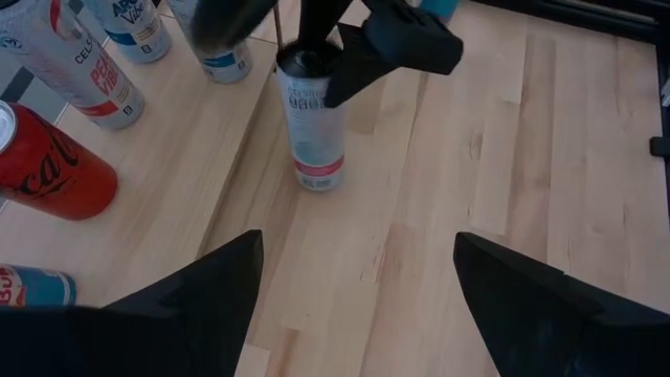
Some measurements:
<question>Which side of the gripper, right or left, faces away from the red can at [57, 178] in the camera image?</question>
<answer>right</answer>
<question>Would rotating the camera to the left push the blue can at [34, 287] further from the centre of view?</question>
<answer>no</answer>
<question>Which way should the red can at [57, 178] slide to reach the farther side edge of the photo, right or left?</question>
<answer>right</answer>
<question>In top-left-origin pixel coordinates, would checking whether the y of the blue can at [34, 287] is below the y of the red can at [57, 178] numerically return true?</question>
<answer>no</answer>
